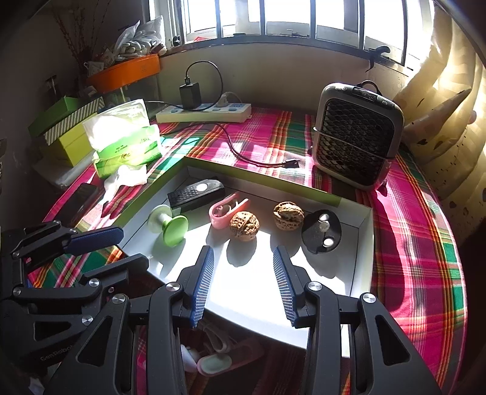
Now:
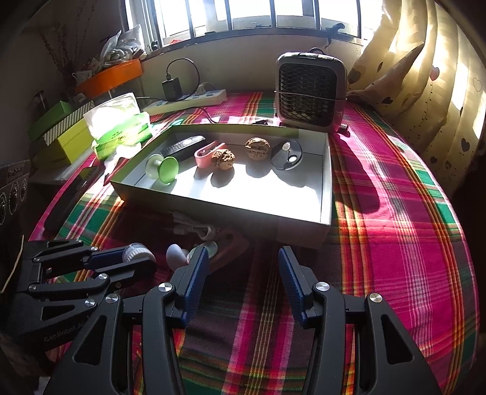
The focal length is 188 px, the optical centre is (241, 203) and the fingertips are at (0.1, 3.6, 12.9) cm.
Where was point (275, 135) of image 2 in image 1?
[311, 198]
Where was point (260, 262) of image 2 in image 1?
[272, 365]
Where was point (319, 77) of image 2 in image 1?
[373, 126]
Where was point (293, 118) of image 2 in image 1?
[332, 167]
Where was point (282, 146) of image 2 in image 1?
[319, 219]
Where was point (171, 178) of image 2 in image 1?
[179, 238]
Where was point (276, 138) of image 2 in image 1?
[312, 203]
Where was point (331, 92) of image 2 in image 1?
[382, 148]
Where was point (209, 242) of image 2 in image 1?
[222, 355]
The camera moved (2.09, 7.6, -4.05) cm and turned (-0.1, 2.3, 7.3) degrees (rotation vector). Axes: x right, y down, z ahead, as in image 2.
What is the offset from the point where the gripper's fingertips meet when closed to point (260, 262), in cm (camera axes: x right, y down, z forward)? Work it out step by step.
Same point in image 1: (272, 365)
Lens distortion: too large to triangulate
Depth ≈ 14.5 cm
Right of the camera ≈ 1.5 cm
Down from the camera ≈ 4.7 cm
Offset = (right, down, depth) − fingertips = (1.5, 4.7, 14.5) − (0.1, 3.6, 12.9) = (1.4, 1.1, 1.6) cm
Between the fingers? maybe
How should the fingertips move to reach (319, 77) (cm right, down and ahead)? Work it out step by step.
Same point in image 1: (373, 126)
Lens distortion: too large to triangulate
Depth ≈ 20.8 cm
Right of the camera ≈ 11.3 cm
Down from the camera ≈ -18.3 cm
Offset = (right, down, depth) − fingertips = (11.3, -18.3, 20.8) − (0.1, 3.6, 12.9) = (11.2, -21.9, 7.9) cm
Between the fingers? no
